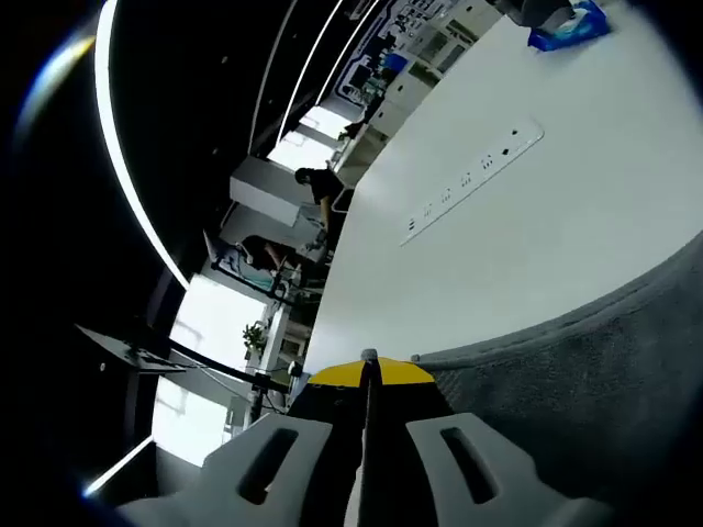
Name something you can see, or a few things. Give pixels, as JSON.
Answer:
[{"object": "grey cloth", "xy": [593, 373]}]

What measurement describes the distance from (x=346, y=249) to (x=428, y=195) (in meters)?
0.409

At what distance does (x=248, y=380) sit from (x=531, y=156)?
3.395ft

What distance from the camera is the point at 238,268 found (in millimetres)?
1735

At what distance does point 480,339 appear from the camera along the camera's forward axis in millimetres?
174

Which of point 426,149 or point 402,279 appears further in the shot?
point 426,149

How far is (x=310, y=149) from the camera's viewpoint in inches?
211.01

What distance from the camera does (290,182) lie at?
424.6 cm

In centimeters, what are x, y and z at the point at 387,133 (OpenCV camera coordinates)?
(25.6, -139.8, 240.3)

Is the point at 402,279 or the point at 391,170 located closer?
the point at 402,279

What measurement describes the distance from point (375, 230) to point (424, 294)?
0.306 metres

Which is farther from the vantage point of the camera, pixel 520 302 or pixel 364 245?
pixel 364 245

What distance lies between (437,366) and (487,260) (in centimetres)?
11.4

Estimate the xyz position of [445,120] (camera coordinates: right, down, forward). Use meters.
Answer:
(0.180, -0.302, 0.434)

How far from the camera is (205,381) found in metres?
3.080

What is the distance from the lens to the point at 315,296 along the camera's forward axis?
239.1 cm

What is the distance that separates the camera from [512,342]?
0.467 feet

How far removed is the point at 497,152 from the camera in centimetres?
24.4
